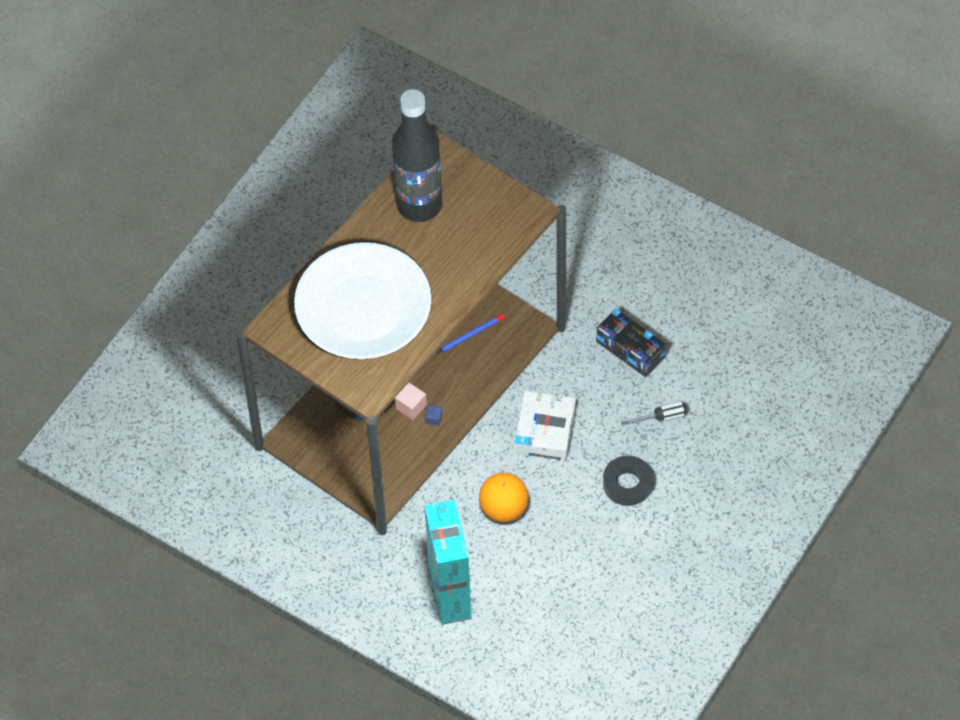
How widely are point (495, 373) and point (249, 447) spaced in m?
0.349

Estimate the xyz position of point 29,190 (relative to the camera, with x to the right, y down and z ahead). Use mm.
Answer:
(-793, -298, 5691)

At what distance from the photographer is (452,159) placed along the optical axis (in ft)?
13.889

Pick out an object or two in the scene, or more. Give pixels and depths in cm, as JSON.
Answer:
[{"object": "plate", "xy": [362, 300], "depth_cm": 412.0}]

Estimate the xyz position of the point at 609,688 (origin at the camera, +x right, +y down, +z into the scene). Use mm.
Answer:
(167, 423, 4164)

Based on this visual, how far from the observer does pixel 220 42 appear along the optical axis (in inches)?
230.27

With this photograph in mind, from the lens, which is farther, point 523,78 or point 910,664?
point 523,78

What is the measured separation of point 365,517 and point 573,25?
179.0cm

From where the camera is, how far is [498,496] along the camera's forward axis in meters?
4.246

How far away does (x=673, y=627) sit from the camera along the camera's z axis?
4.207 m

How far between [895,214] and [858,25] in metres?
0.411

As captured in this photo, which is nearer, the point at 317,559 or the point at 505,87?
the point at 317,559

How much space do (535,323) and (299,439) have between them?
0.366 metres

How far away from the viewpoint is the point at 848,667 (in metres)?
5.186

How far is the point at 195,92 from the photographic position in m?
5.793

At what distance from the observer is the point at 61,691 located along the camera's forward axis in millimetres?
5192

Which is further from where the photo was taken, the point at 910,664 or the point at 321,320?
the point at 910,664

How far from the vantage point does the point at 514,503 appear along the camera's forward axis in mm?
4248
